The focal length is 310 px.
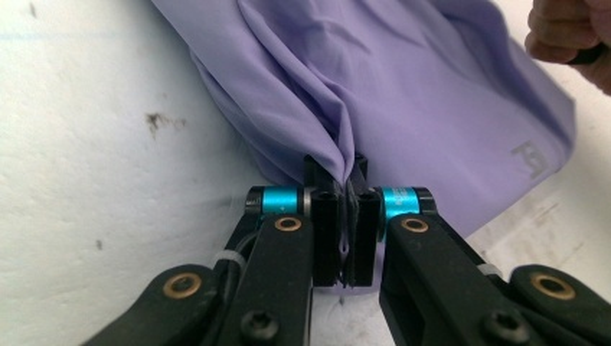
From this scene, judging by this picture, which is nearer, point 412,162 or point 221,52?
point 221,52

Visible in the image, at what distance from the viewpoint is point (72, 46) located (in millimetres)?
112

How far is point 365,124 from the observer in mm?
111

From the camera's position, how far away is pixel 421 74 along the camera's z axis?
0.167 metres

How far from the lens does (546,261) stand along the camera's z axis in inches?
6.08

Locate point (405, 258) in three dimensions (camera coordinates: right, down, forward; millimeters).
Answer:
(20, 18, 64)

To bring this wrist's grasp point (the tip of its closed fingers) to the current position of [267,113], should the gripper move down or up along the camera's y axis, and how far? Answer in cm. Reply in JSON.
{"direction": "up", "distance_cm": 2.0}

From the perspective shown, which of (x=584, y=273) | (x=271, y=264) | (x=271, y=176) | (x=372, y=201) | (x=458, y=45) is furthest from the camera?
(x=458, y=45)

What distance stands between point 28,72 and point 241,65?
0.233 feet

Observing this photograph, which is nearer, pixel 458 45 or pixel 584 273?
pixel 584 273

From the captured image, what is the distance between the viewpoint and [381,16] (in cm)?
16.5

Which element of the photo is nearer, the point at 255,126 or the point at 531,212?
the point at 255,126

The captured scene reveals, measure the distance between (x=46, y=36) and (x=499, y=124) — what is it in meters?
0.208

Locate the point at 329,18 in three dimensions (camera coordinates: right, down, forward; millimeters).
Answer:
(9, -62, 124)

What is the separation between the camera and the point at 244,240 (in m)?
0.076

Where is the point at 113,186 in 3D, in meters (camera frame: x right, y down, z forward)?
(-0.059, 0.004, 0.096)

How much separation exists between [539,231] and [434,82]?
0.096 meters

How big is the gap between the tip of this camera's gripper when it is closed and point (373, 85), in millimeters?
48

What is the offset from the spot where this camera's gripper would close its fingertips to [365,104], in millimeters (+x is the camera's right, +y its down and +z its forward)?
(12, -27, 4)

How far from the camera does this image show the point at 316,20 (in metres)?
0.119

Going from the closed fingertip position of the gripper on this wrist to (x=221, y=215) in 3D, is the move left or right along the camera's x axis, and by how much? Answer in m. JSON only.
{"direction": "left", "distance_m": 0.038}

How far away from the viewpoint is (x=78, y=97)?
0.341 ft

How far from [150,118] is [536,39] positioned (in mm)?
227

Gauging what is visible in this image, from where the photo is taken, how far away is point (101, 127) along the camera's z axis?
0.336ft

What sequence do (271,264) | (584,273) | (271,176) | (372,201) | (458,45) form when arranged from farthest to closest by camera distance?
(458,45), (584,273), (271,176), (372,201), (271,264)

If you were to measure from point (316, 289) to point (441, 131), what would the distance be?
9.5cm
